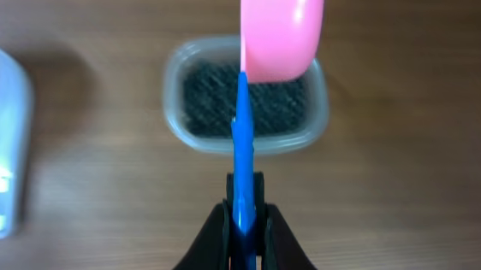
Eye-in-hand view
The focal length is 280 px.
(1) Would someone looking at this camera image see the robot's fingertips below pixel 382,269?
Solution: no
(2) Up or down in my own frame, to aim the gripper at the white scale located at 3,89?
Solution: down
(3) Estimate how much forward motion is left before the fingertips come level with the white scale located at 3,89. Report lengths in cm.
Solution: 20.8
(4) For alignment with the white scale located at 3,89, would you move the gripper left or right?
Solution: left
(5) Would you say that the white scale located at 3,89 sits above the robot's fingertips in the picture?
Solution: yes
